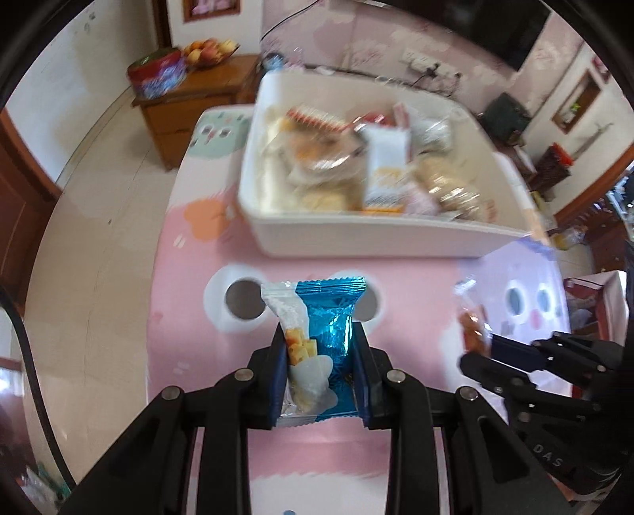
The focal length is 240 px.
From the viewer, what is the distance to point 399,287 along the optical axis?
0.800 feet

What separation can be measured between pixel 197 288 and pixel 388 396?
0.206 m

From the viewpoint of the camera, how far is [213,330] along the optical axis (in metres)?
0.208

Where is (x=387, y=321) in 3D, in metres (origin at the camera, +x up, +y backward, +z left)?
(-0.052, -0.230, -0.071)

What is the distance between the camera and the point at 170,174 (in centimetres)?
103.3

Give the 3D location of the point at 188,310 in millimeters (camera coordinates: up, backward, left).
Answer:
(-41, -210, 122)

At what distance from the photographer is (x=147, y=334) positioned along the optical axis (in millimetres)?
196

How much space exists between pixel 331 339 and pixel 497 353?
0.135 metres

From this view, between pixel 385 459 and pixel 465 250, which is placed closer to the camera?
pixel 385 459

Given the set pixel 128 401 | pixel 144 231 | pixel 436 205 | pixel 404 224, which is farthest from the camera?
pixel 144 231

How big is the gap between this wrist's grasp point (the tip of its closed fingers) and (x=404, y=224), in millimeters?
108

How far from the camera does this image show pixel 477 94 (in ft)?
3.134

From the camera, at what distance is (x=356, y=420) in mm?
192

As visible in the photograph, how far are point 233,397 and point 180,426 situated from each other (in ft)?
0.066

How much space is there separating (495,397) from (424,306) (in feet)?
0.525

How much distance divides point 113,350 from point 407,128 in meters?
1.187

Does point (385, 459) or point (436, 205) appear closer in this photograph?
point (385, 459)

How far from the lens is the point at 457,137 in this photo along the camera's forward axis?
304 mm

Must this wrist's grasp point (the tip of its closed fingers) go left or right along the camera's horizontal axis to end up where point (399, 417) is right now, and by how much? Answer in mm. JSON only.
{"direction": "right", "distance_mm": 25}

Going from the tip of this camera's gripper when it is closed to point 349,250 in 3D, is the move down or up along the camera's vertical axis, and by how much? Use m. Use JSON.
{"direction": "up", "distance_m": 0.051}

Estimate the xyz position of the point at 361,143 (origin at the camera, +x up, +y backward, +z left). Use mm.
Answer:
(127, -223, -47)

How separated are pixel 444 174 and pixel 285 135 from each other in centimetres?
19.9

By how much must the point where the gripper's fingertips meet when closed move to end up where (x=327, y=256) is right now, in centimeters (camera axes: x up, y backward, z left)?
(4.6, -11.0, -1.3)

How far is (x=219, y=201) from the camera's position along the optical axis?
0.842 ft

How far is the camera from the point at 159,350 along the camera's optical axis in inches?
7.57

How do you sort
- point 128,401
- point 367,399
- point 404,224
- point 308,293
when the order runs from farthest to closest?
point 128,401, point 404,224, point 308,293, point 367,399

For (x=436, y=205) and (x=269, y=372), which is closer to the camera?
(x=269, y=372)
